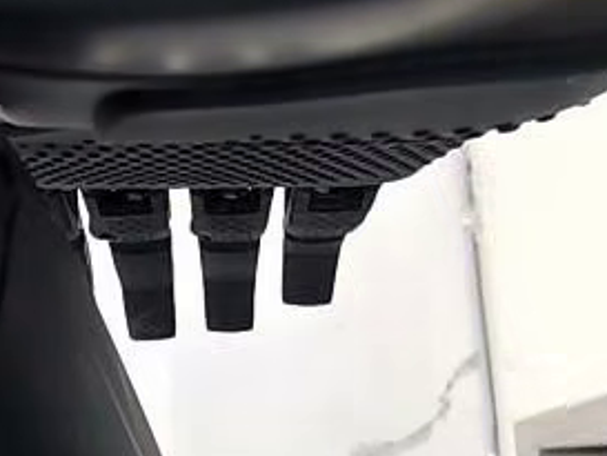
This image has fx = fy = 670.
Between the spot at (299, 370) and the spot at (472, 74), the one that lies farther from the camera is the spot at (299, 370).
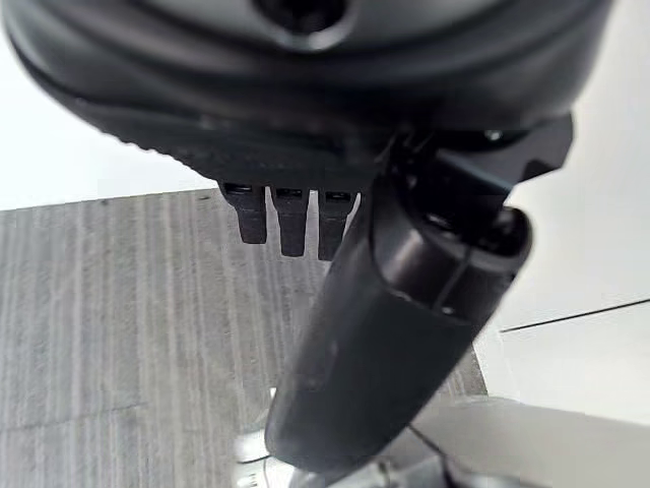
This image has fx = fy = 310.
Between the spot at (31, 186) and the spot at (616, 290), the one that lies farther from the camera is the spot at (31, 186).
